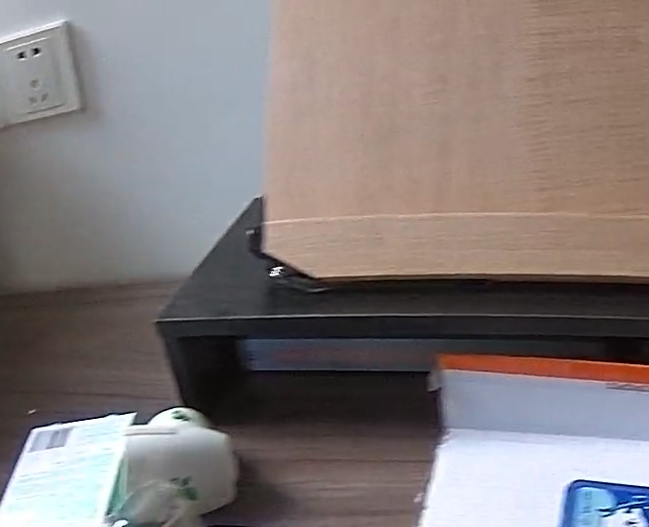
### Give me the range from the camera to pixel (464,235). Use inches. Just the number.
15.1

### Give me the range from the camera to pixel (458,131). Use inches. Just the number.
16.2

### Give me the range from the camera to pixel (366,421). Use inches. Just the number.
16.4

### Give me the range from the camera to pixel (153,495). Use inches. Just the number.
12.8

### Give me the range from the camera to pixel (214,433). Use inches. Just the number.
14.2

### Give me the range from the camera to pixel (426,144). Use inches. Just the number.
16.3

